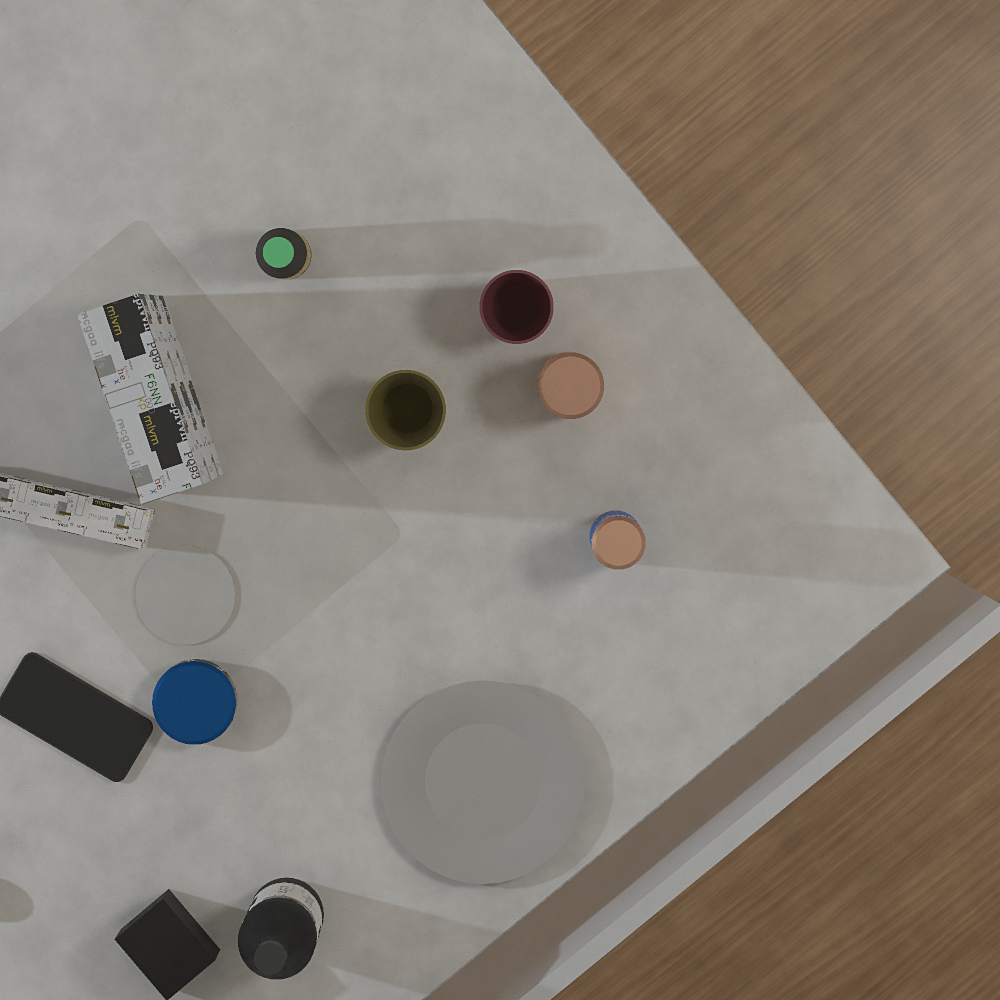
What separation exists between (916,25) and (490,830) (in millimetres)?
1370

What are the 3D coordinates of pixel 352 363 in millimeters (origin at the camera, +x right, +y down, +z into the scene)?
(-150, -139, 4277)

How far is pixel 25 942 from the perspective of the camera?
4302mm

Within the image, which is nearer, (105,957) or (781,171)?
(105,957)

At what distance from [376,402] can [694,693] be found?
0.44m

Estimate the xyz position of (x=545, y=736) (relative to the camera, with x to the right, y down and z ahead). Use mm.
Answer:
(46, 241, 4281)

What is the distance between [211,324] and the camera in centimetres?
427.5

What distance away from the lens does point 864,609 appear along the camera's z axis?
428.5 cm

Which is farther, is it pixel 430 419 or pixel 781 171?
pixel 781 171

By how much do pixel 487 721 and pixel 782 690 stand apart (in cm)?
30.2

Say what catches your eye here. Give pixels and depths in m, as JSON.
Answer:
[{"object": "can", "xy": [570, 385], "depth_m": 4.155}]

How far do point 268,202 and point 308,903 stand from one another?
2.328ft

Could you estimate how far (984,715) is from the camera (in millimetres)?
5198

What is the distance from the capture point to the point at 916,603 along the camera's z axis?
15.270 feet

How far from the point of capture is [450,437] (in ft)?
14.04

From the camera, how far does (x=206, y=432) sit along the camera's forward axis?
4239 mm

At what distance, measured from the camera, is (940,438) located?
5184 mm
